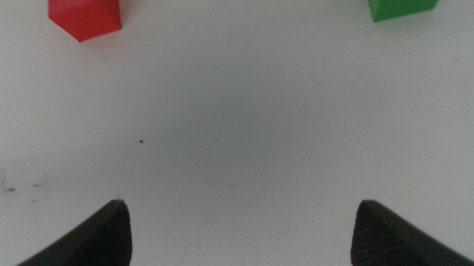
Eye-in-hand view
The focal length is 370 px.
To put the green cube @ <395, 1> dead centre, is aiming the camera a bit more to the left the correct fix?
no
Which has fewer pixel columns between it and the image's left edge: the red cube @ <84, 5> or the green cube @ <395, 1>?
the red cube
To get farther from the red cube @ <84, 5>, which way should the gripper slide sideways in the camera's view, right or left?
right
